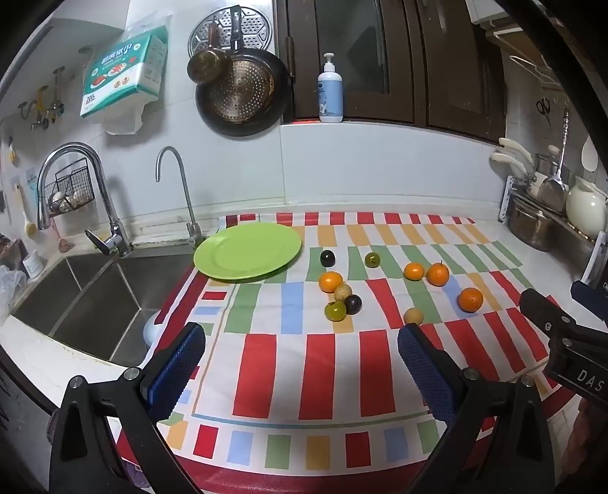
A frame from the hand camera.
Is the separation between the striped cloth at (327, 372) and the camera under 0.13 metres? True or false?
False.

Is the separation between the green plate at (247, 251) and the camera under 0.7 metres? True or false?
True.

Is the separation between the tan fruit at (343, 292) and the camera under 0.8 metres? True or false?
True.

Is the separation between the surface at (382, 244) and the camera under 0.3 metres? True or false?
False.

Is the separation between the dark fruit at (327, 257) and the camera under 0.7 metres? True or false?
True.

